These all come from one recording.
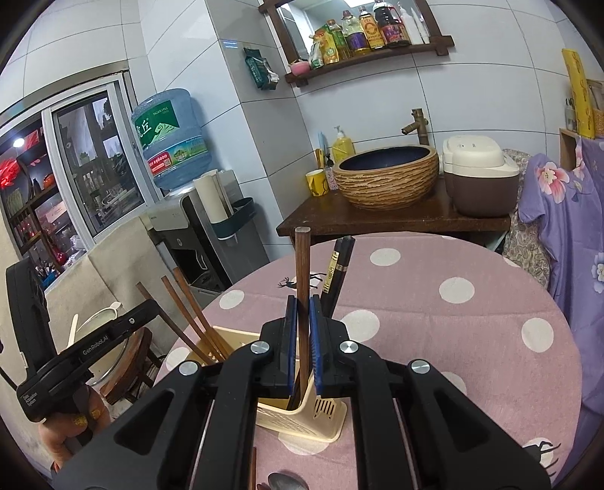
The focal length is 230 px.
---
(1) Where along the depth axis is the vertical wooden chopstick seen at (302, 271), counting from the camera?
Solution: approximately 11.8 centimeters
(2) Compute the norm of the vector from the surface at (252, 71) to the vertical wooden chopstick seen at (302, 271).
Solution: approximately 92.1 centimeters
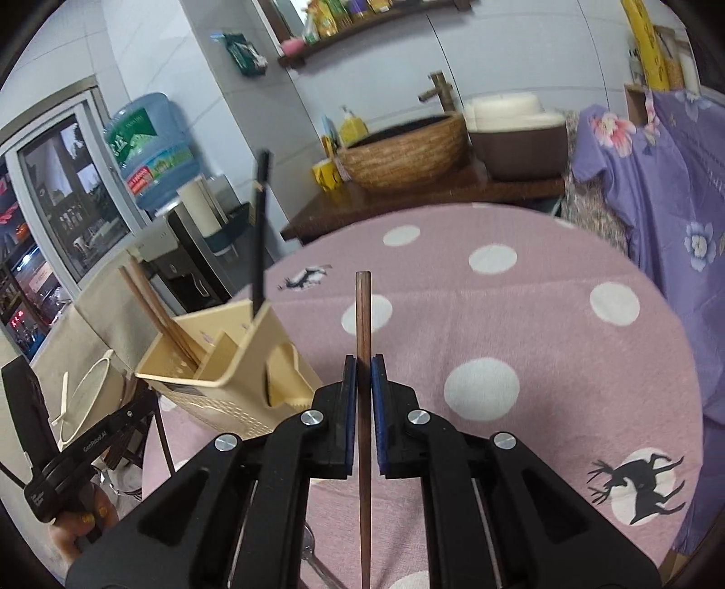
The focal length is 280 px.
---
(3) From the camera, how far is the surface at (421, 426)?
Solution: approximately 7.1 centimeters
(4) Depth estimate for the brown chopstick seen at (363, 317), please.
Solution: approximately 11.9 centimeters
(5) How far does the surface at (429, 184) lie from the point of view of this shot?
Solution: approximately 65.6 centimeters
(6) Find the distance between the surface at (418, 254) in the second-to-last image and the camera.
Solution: approximately 47.4 centimeters
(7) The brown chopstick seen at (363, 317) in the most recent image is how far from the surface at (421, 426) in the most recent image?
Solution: approximately 5.8 centimeters
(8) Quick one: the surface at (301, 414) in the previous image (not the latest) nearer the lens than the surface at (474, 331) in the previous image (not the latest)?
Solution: yes
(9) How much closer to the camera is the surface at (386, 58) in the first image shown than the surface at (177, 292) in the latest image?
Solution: 19.6 centimeters
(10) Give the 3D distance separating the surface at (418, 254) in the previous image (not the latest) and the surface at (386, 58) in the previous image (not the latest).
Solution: approximately 83.8 centimeters
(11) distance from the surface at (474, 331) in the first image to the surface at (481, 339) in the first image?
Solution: approximately 2.0 centimeters
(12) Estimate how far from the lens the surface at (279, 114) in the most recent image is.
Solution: approximately 82.7 centimeters
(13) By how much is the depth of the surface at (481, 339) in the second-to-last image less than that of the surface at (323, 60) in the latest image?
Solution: 53.6 centimeters
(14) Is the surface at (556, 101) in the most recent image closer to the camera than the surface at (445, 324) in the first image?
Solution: no
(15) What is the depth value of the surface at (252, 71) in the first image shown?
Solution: approximately 70.3 centimeters
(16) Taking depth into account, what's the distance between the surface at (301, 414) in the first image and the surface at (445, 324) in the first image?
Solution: approximately 28.1 centimeters
